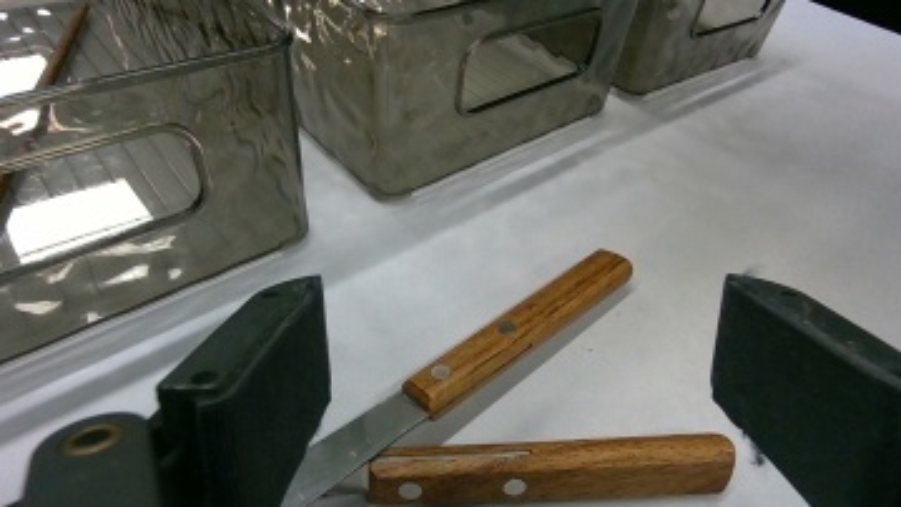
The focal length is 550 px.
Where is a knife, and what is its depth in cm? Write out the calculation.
Location: (480, 357)
Edge pixels: (431, 365), (456, 402)
Size in the image = √((456 - 431)² + (402 - 365)²) = 45 px
Real size ≈ 1.3 cm
Distance from the camera = focal length · real size / size in the image = 550 · 1.3 / 45 = 15.9 cm
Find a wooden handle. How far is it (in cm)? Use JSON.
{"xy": [450, 377], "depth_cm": 15.4}
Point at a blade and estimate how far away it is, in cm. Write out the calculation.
Location: (360, 440)
Edge pixels: (327, 438), (352, 473)
Size in the image = √((352 - 327)² + (473 - 438)²) = 43 px
Real size ≈ 1.1 cm
Distance from the camera = focal length · real size / size in the image = 550 · 1.1 / 43 = 14.1 cm
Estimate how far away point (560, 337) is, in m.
0.188
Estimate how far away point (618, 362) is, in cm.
18.3
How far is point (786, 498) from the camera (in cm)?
15.6
